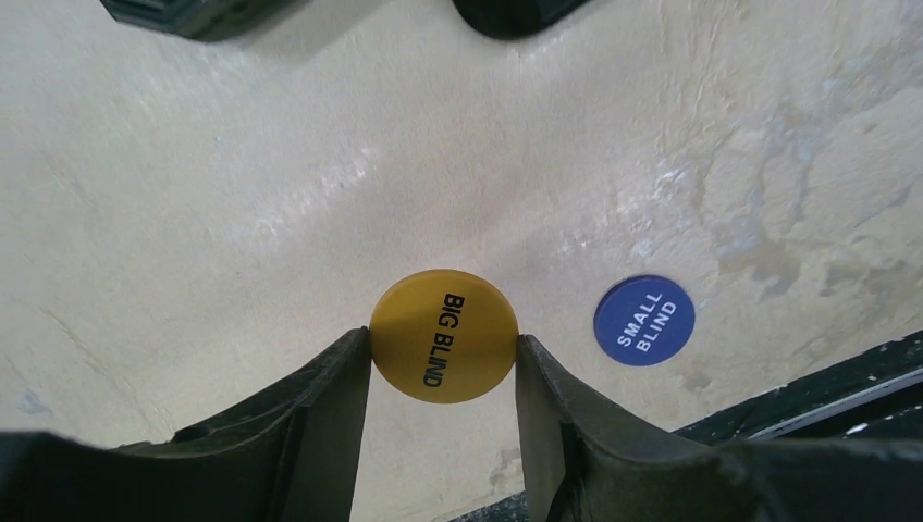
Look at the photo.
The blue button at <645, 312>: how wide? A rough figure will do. 47 millimetres.
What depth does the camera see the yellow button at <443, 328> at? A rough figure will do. 142 millimetres.
